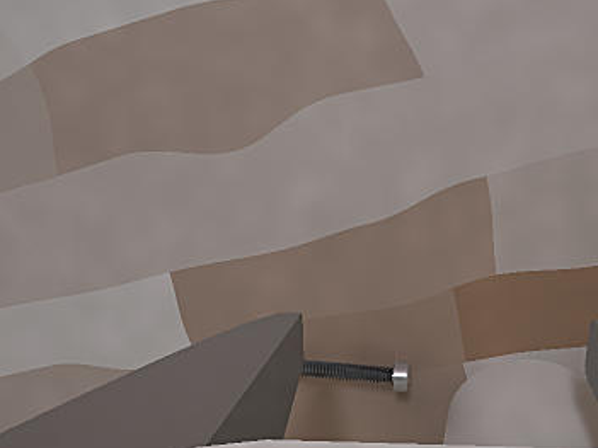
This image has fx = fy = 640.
* **true distance point x=48, y=65 to the bolt at x=358, y=372 (centimeters):** 12.1
* **point x=484, y=252 distance to camera (centimeters):** 17.8
* **camera-to-point x=48, y=65 distance (centimeters):** 18.3
* **deeper object, point x=520, y=309 vs point x=382, y=431:** point x=382, y=431
* **nearer item, point x=592, y=232 vs point x=79, y=203:** point x=592, y=232
* **distance between point x=484, y=252 and point x=271, y=4 (centimeters):** 8.6
